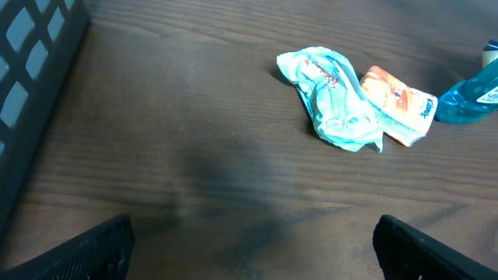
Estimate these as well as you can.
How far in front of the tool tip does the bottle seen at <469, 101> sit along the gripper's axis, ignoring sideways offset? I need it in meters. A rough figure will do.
0.16 m.

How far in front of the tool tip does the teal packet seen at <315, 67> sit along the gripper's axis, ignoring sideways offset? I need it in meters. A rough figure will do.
0.16 m.

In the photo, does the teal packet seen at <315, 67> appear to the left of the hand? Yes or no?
No.

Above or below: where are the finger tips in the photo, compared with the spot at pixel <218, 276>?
Above.

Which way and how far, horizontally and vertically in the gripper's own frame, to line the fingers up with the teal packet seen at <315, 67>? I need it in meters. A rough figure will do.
0.06 m to the right / 0.03 m up.

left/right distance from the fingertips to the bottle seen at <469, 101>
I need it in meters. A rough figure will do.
0.21 m to the right.

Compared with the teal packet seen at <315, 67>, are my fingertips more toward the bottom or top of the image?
Bottom.

